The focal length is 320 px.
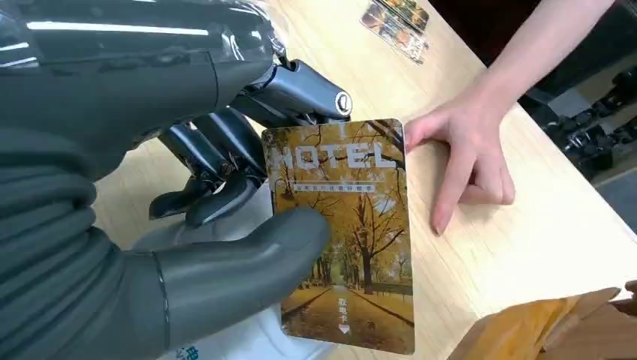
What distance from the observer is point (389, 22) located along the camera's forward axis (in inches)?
14.13

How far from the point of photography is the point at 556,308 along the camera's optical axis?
0.557ft

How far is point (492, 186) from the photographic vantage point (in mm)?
267

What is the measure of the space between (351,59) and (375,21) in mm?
86

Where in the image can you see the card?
(341, 240)

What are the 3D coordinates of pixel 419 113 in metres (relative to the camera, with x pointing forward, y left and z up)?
(0.302, -0.091, 0.064)

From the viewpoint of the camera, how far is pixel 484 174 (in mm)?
271

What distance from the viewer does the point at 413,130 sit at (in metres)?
0.28

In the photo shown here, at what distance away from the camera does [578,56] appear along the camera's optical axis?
63.3 cm

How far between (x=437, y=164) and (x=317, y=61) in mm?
139

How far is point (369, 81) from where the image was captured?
0.964ft

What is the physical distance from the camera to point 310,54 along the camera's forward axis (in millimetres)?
275

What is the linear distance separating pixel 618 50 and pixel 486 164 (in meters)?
0.58

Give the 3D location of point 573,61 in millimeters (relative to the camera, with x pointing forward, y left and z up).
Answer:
(640, -504, 242)

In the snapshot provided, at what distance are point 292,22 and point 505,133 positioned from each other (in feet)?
0.86
